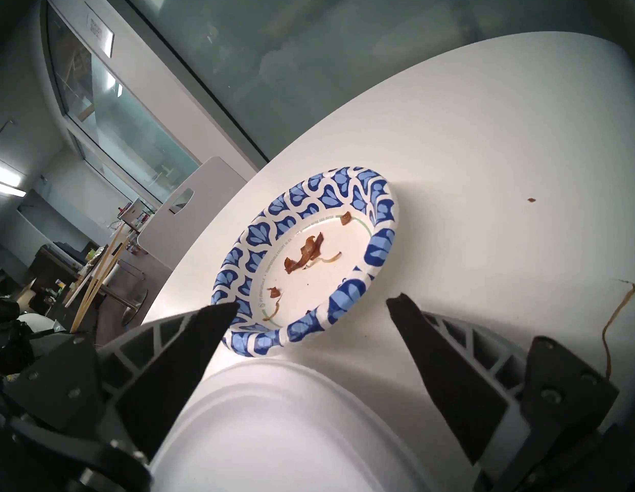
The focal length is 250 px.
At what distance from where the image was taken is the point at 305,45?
2.026ft

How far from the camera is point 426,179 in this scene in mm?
217

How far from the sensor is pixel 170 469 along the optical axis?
0.492 ft

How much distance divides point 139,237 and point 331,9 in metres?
0.893

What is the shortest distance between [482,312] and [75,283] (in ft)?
13.005

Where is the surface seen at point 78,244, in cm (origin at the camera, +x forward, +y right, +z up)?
(458.5, -526.5, 1.3)

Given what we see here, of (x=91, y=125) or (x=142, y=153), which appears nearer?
(x=142, y=153)

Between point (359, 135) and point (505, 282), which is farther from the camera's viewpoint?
point (359, 135)

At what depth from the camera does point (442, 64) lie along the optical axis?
0.363 metres

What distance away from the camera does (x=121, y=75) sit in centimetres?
101.2

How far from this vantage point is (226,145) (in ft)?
3.574

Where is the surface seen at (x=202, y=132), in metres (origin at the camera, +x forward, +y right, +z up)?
(1.099, -0.540, 0.536)

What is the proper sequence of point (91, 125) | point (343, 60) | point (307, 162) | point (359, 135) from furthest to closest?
point (91, 125)
point (343, 60)
point (307, 162)
point (359, 135)

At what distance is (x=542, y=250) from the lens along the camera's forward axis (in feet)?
0.405

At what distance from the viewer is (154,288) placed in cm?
301.0

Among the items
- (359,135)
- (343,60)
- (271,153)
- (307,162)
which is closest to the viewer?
(359,135)

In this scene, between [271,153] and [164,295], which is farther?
[271,153]

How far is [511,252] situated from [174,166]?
242.2 cm

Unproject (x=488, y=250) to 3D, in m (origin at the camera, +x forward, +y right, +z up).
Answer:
(0.145, 0.105, -0.003)

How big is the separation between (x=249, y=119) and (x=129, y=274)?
13.224ft

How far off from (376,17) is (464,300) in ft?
2.125

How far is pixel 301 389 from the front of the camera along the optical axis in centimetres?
12.6

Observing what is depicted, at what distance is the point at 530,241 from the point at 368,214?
117mm
